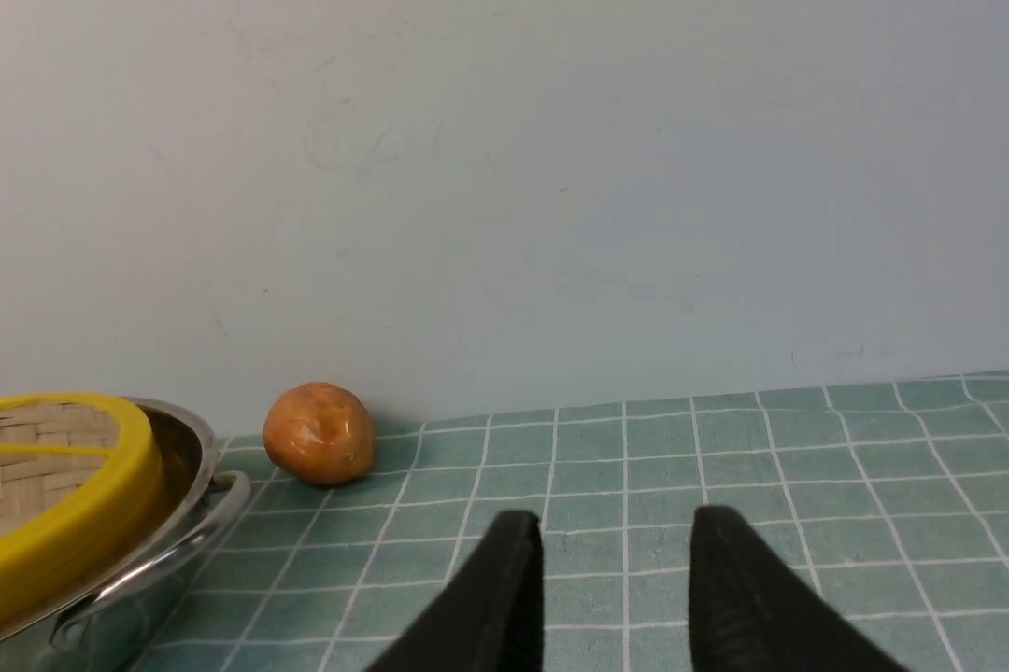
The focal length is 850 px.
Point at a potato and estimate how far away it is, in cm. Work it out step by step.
Pixel: (319, 435)
Edge pixels: (262, 434), (375, 434)
Apparent size = 375 - 262 = 113 px
True size ~ 7.2 cm
Depth = focal length * true size / apparent size = 850 * 7.2 / 113 = 54.2 cm
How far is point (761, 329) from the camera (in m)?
0.588
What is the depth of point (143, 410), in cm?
52.1
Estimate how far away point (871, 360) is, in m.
0.595
